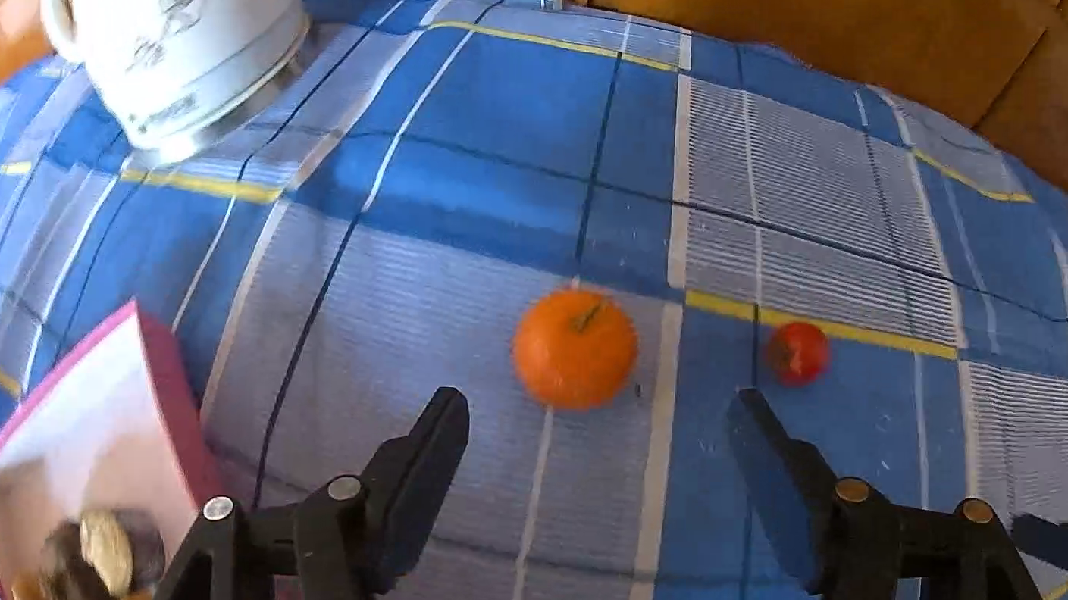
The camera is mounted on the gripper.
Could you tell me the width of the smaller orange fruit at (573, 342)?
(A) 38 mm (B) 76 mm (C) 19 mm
A
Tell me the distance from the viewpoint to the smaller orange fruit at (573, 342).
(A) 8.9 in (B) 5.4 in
B
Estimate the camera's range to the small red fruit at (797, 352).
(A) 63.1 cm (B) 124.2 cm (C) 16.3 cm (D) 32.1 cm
C
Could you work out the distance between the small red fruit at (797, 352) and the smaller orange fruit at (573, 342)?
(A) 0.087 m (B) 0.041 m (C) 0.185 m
A
